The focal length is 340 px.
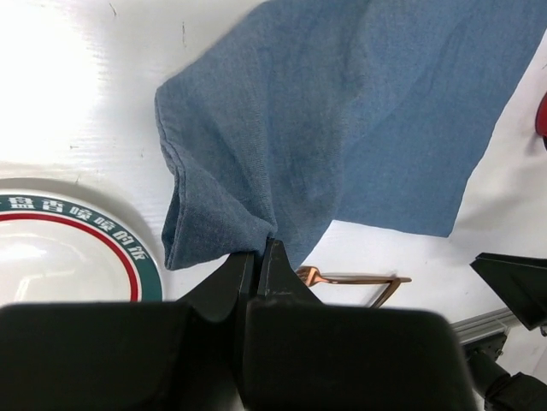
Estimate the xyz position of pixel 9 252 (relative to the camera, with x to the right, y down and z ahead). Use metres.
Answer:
(-0.197, 0.032, 0.248)

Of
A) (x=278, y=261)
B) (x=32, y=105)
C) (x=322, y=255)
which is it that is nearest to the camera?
(x=278, y=261)

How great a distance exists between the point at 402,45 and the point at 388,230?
0.675 ft

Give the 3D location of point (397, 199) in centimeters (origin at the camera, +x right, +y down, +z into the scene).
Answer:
(14.0, -1.1, 38.0)

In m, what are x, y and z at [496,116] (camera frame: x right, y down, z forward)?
(0.264, -0.110, 0.395)

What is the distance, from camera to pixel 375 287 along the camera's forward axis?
17.20 inches

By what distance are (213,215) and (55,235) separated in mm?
182

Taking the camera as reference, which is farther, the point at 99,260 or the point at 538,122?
the point at 538,122

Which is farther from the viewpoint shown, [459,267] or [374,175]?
[459,267]

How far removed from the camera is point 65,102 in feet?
0.741

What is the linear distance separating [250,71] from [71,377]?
0.246 meters

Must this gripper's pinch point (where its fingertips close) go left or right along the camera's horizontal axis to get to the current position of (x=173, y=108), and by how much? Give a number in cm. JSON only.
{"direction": "left", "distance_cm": 6.2}

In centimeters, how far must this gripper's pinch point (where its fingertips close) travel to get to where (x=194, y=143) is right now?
10.3

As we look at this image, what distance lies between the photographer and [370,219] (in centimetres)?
37.9

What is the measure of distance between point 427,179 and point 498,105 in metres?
0.121

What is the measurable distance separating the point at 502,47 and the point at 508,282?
0.248m

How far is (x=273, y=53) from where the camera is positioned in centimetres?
25.6

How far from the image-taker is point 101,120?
23.9 centimetres

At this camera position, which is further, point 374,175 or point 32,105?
point 374,175

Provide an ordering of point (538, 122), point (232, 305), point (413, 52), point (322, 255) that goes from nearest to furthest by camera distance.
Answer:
point (232, 305) → point (413, 52) → point (322, 255) → point (538, 122)

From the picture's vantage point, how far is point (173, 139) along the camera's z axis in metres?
0.215

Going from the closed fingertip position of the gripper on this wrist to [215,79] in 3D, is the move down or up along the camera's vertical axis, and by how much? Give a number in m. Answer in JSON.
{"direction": "up", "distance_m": 0.109}

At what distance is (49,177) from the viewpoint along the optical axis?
0.787 feet

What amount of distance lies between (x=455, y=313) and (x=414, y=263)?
7.05 inches

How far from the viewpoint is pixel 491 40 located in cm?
34.4

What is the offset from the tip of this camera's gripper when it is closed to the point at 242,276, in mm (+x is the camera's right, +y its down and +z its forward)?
(-3, 3, -51)

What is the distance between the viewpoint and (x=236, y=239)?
136 millimetres
